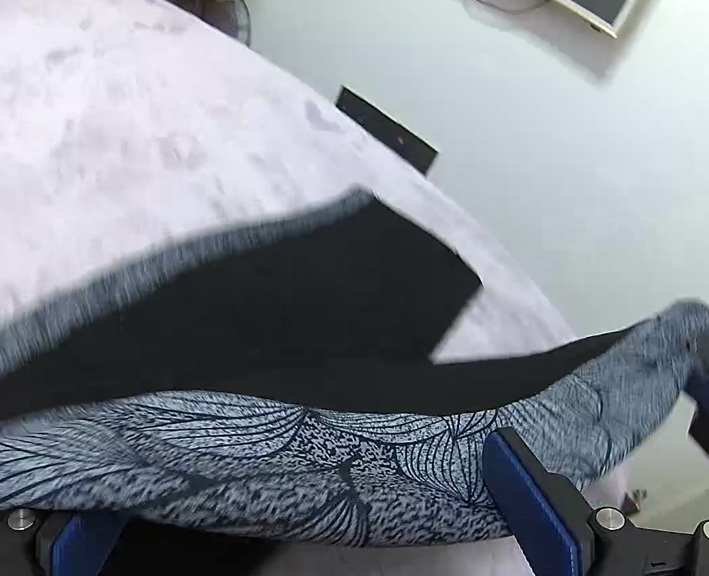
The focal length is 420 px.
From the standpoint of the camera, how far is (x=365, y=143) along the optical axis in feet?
1.56

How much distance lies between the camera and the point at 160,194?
0.901ft

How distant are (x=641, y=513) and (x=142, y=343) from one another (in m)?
1.53

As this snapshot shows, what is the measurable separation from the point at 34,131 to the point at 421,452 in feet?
1.25

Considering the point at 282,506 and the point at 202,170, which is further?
the point at 202,170

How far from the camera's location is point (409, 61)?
115.5 centimetres

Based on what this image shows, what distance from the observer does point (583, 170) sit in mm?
954

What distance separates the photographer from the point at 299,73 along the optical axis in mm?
1438

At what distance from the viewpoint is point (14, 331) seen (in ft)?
0.55

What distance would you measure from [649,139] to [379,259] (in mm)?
924

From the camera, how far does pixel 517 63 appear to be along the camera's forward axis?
952mm

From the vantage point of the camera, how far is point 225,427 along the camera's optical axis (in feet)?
0.36

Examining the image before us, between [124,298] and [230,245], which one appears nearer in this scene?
[124,298]

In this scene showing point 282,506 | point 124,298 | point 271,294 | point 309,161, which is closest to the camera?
point 282,506

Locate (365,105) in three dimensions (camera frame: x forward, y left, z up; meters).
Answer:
(1.322, -0.047, 0.613)

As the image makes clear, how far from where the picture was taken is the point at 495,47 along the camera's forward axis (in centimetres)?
97.1

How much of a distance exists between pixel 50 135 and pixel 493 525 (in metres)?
0.39

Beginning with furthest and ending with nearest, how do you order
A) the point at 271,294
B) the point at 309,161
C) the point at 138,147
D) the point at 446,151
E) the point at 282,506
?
1. the point at 446,151
2. the point at 309,161
3. the point at 138,147
4. the point at 271,294
5. the point at 282,506

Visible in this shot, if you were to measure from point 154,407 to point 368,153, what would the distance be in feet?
1.33

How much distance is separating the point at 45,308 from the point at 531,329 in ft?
1.23

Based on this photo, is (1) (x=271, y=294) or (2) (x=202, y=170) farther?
(2) (x=202, y=170)

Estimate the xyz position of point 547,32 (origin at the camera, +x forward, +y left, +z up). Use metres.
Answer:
(0.859, -0.512, 0.662)

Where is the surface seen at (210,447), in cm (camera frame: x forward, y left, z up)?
(10.1, 3.8, -4.2)
